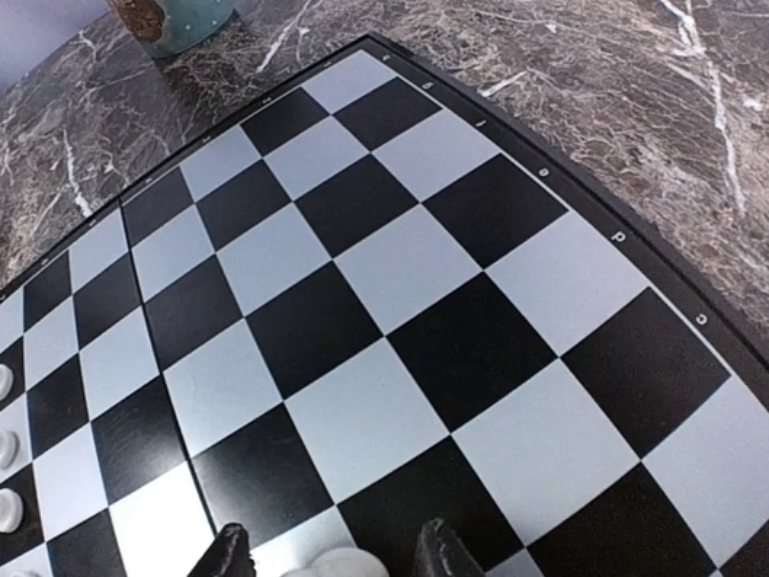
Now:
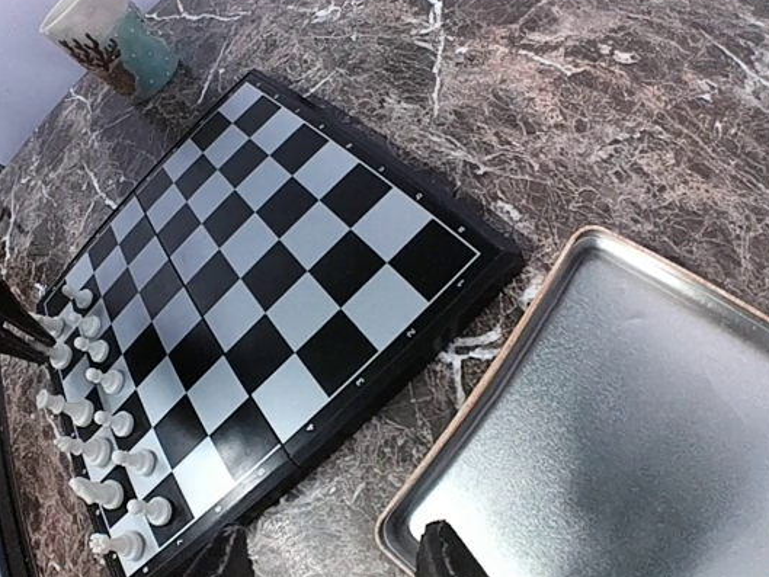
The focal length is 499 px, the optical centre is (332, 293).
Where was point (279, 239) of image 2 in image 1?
[452, 433]
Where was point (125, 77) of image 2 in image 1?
[150, 13]
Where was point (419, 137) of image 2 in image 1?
[721, 249]
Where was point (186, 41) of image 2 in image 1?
out of view
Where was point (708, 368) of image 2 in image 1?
out of view
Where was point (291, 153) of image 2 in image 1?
[477, 213]
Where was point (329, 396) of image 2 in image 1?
out of view
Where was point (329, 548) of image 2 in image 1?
out of view
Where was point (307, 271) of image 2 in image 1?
[525, 546]
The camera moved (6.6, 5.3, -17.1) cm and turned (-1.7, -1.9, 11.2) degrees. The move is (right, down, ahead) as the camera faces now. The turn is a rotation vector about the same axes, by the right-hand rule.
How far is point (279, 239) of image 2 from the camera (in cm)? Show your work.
Same point in image 1: (452, 433)
Lens distortion: small
With the camera's turn undone = (452, 433) rotated by (1.7, 1.9, -11.2) degrees = (492, 391)
Shift in x = 492 − 279 = 213 px
Pixels from centre = 492 − 332 = 160 px
Depth = (focal length × move right − pixels from centre × move ahead) ÷ shift = (499 × 6.6 − 160 × (-17.1)) ÷ 213 = (3293.4 − (-2736)) ÷ 213 = 6029.4 ÷ 213 = 28.3 cm
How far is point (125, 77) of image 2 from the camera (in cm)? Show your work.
Same point in image 1: (150, 13)
Lens distortion: too large to triangulate
Depth ≈ 45.3 cm
